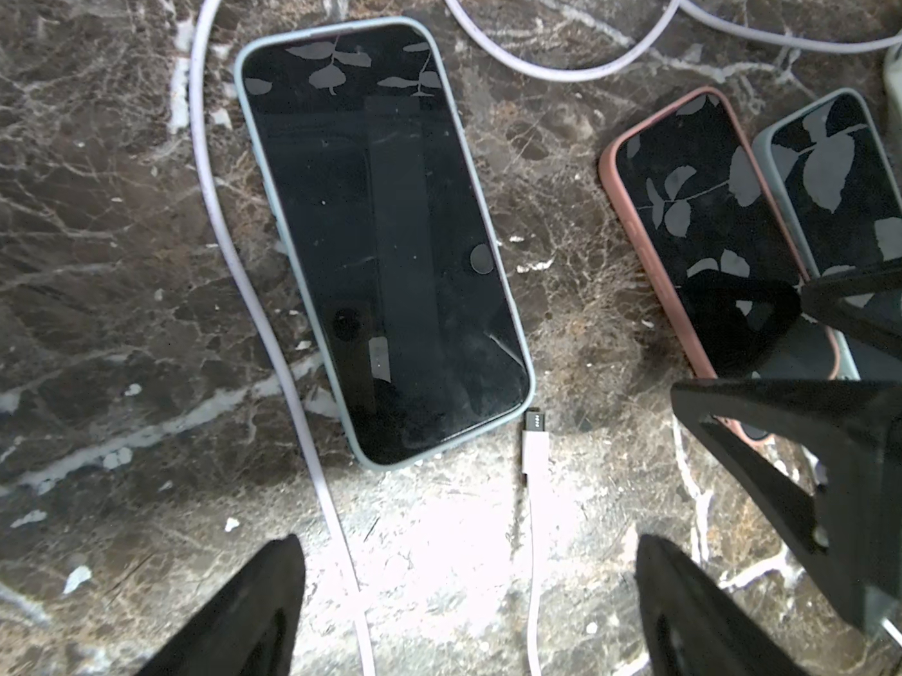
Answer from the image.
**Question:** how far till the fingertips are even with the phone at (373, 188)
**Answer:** About 102 mm.

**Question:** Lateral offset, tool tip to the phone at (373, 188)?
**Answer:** Left: 35 mm.

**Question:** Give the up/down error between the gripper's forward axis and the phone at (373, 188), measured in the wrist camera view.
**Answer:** Up: 54 mm.

